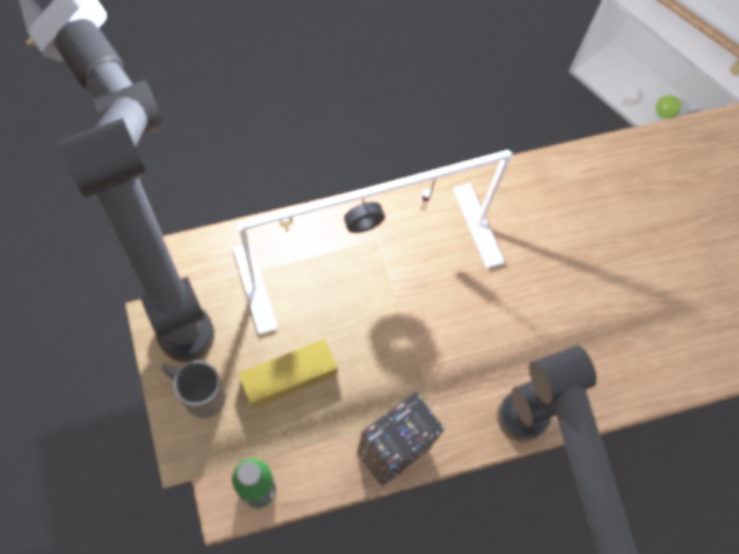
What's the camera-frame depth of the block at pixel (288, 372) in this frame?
1.20 m
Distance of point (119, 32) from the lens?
2.24 m
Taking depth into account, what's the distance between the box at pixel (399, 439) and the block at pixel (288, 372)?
0.24 m
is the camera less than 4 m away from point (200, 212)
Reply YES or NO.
YES
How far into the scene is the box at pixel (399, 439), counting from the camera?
1.05 m
